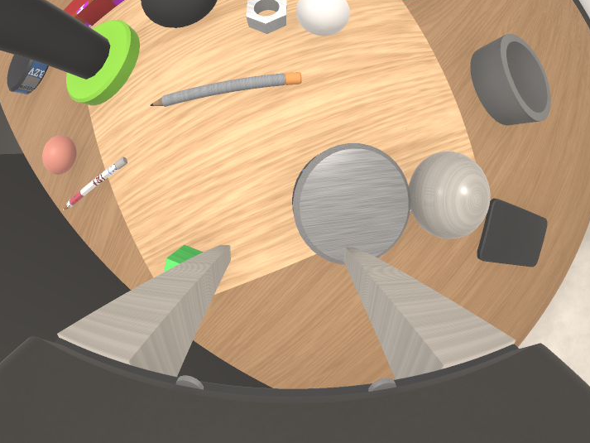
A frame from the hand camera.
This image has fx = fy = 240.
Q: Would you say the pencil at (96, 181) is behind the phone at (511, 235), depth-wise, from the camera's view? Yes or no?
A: no
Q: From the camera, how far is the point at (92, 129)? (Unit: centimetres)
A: around 16.9 cm
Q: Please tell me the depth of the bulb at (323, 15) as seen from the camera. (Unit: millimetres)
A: around 128 mm
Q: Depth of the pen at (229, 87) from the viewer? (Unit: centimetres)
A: around 16.1 cm
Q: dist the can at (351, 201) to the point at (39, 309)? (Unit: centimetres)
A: around 49.3 cm
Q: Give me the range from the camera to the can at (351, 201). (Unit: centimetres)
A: around 15.6 cm
